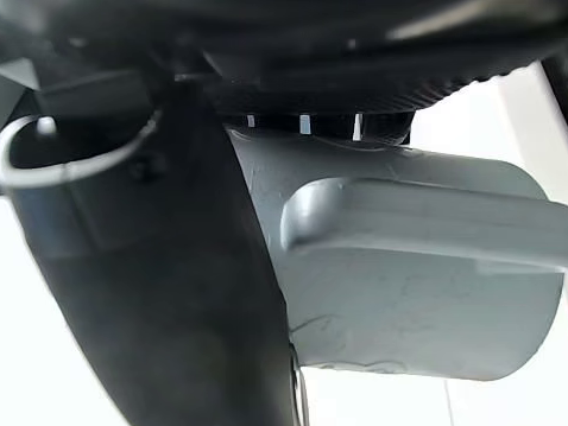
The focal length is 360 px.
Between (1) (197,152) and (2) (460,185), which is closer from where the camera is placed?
(1) (197,152)

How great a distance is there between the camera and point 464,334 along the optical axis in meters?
0.075

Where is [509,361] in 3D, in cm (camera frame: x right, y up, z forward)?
(5.1, -3.4, 7.8)

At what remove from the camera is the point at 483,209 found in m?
0.067

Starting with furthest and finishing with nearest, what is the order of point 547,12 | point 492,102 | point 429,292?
1. point 492,102
2. point 429,292
3. point 547,12

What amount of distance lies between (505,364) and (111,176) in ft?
0.290

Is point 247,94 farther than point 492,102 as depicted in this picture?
No

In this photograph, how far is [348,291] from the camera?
7.0 centimetres

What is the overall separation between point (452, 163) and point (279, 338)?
0.197 ft

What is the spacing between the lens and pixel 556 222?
6.9cm

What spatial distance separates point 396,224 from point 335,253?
0.041ft

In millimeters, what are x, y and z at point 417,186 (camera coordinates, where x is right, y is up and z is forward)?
(25, 5, 65)

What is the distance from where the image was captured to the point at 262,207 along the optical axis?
0.238 feet

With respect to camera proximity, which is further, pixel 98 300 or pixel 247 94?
pixel 247 94

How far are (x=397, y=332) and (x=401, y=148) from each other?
4.3cm

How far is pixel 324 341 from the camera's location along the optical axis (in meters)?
0.073

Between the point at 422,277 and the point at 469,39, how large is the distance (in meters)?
0.043

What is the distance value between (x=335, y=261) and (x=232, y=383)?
0.028 m

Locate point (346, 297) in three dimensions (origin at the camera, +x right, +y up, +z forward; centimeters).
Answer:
(1.2, -1.7, 7.0)

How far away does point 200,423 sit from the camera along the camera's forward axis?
0.204 feet

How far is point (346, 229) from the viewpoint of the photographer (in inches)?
2.48

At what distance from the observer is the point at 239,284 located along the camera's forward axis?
0.058 m

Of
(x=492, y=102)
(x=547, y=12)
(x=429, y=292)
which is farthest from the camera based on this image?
(x=492, y=102)
